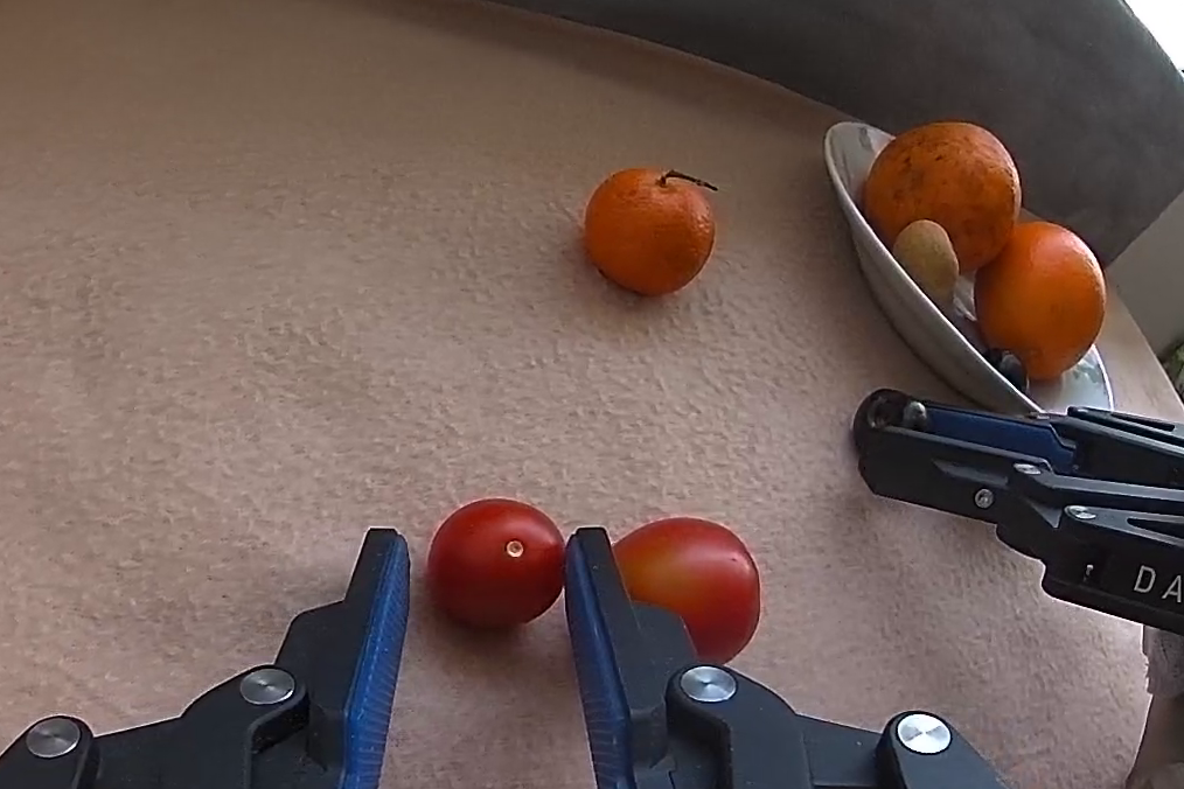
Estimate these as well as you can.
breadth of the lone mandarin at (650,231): 38 mm.
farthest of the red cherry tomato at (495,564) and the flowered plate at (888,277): The flowered plate.
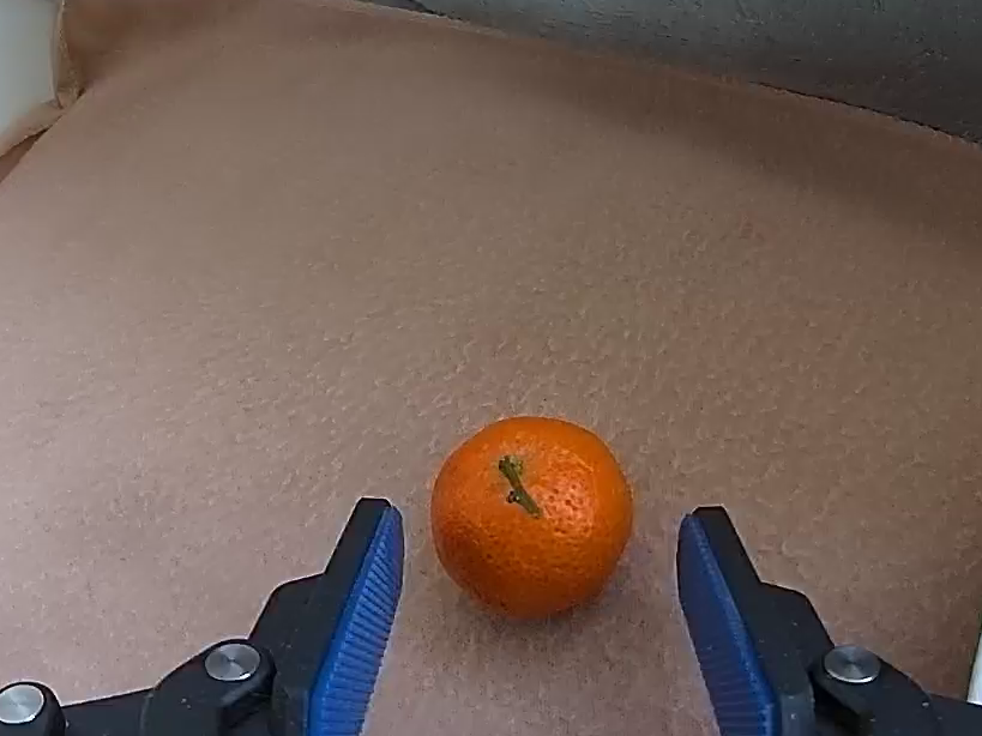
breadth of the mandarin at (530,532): 36 mm.
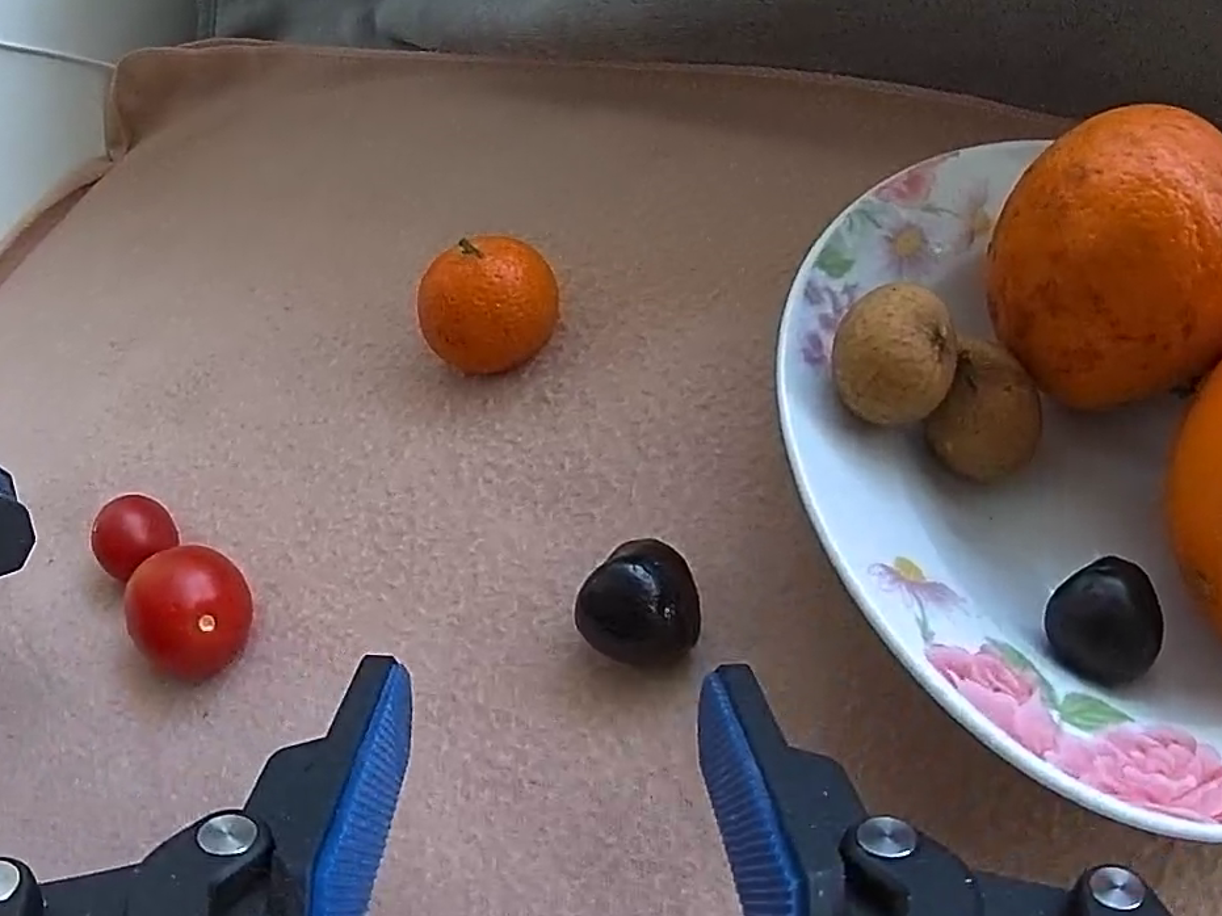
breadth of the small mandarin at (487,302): 37 mm.
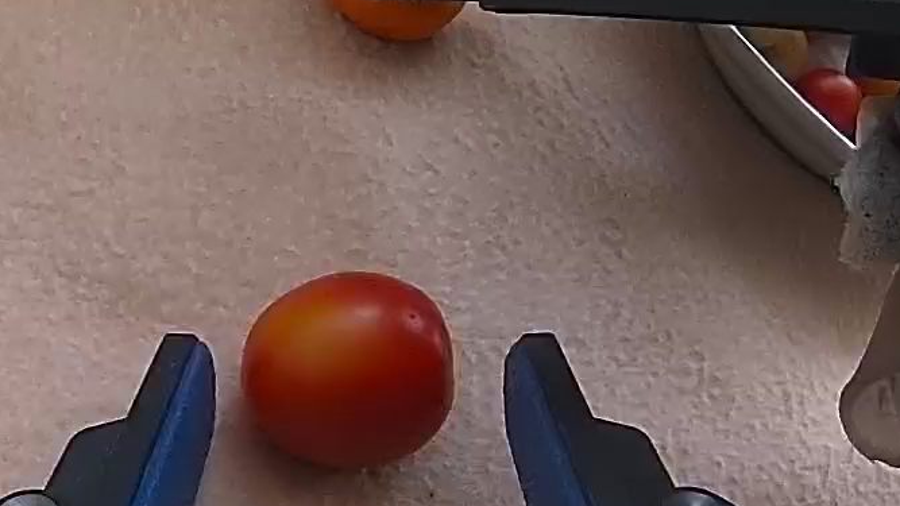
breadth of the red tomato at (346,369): 33 mm.
